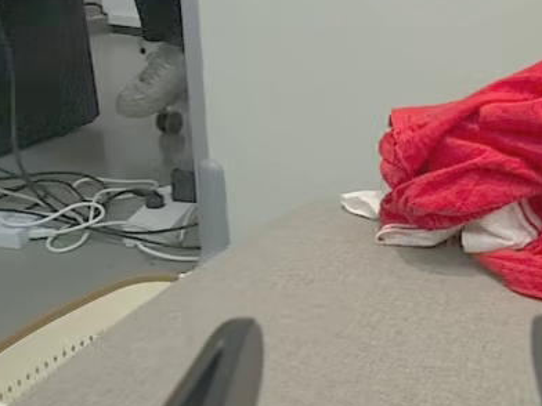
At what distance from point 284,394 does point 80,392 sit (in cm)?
10.5

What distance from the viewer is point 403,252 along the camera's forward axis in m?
0.46

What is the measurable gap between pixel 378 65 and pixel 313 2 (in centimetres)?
11.4

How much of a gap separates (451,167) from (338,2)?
0.53 metres

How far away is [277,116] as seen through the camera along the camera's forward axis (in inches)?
38.84

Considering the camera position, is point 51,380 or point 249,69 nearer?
point 51,380

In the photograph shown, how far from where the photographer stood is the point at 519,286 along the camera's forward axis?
38.5 cm

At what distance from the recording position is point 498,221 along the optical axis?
41.0 centimetres

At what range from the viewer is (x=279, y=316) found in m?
0.39

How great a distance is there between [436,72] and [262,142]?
0.942 ft

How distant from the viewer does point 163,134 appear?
219.7 centimetres

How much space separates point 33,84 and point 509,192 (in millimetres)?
1858

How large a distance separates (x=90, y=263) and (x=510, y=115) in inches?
44.02

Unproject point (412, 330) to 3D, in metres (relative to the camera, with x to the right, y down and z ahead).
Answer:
(0.077, 0.069, 0.359)

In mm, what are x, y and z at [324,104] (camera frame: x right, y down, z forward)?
(76, -132, 939)

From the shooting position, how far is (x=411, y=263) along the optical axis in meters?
0.44

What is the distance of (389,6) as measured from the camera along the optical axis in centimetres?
84.3

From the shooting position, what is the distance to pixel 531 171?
38.7 cm

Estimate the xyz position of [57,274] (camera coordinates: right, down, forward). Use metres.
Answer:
(-0.387, 0.137, 1.363)
